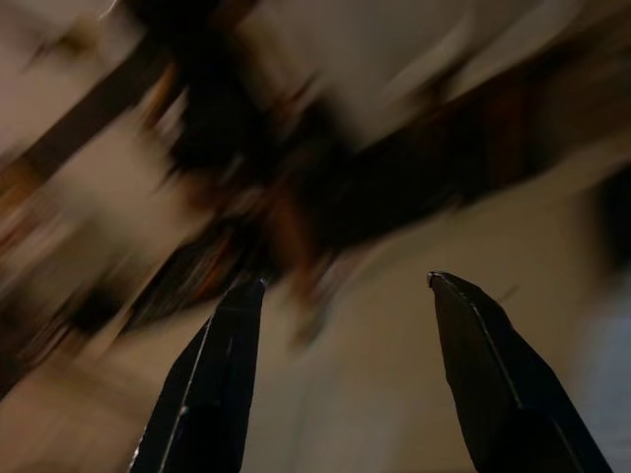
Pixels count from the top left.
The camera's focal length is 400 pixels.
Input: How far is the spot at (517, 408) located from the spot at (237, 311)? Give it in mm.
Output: 56 millimeters
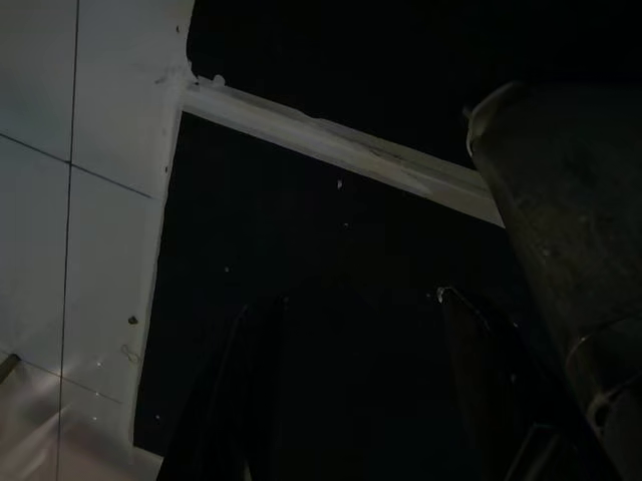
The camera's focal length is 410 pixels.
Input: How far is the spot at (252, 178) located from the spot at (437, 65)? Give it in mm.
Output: 171 millimeters
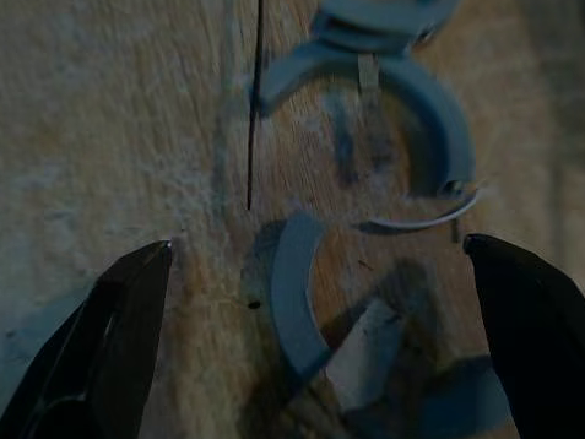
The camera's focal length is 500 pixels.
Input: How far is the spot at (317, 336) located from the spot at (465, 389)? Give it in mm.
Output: 34 millimeters
